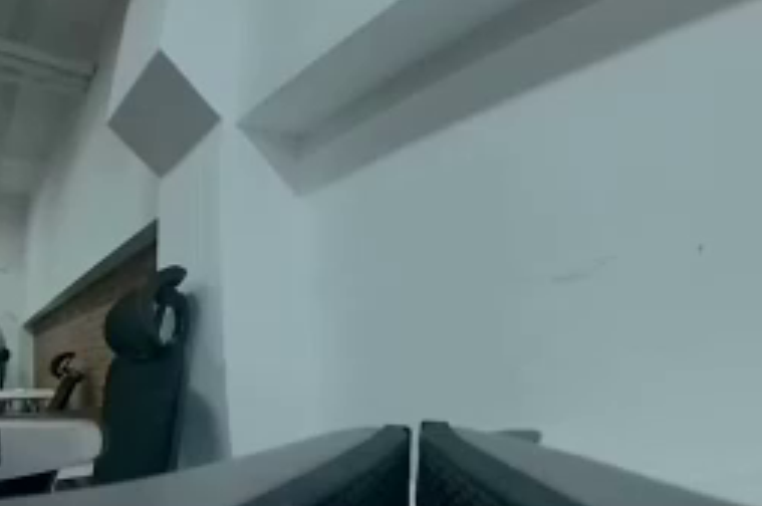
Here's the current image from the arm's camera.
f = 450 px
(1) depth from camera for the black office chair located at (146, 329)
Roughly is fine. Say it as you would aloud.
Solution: seventy-four centimetres
